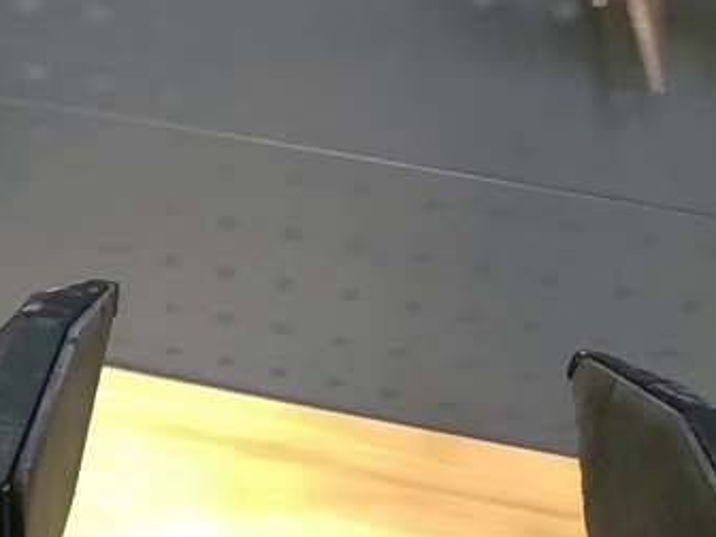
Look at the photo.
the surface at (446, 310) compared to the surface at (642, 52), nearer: The surface at (642, 52)
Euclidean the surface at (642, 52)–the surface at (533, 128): 1.5 inches
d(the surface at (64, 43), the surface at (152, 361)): 5.5 inches
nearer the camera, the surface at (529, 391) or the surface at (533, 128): The surface at (533, 128)
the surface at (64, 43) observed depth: 10.7 inches
